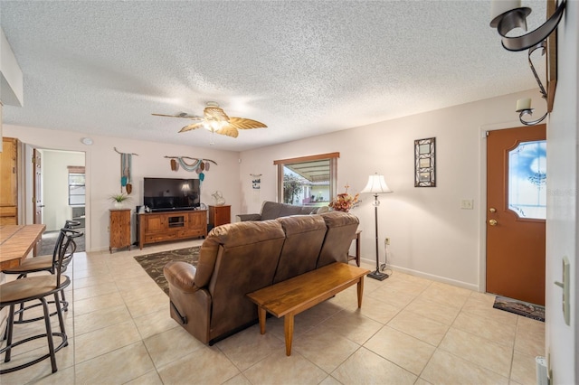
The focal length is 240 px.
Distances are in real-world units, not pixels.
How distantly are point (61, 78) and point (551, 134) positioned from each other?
12.8 ft

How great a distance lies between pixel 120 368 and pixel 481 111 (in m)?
4.50

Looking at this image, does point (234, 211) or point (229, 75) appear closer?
point (229, 75)

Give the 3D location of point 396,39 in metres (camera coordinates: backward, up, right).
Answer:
(-1.87, 1.18, 0.83)

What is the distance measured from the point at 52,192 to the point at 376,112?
29.5ft

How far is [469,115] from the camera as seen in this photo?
3.14 meters

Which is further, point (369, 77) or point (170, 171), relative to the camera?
point (170, 171)

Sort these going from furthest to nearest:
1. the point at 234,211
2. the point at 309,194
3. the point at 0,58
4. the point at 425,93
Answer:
the point at 234,211, the point at 309,194, the point at 425,93, the point at 0,58

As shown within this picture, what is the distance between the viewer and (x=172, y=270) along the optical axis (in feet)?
7.11

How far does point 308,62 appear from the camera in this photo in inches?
87.0

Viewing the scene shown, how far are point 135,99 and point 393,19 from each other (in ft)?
9.93

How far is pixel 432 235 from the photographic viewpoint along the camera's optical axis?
3459 millimetres

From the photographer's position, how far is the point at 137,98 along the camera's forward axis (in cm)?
305

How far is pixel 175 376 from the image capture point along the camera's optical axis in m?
1.69

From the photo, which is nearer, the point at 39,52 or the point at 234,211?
the point at 39,52

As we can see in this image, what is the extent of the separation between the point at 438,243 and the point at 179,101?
3.98 meters

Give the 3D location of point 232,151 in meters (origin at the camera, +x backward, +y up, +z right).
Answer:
(-7.15, 1.22, -1.67)

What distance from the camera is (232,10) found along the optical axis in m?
1.58

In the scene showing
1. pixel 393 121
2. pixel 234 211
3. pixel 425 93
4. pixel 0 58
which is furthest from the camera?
pixel 234 211

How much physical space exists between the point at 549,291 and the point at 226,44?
2.57 meters

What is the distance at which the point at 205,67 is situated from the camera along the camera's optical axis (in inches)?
89.4

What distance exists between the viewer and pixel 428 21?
1686 mm

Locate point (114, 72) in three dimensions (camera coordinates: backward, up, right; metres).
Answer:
(-2.38, 1.18, -1.72)
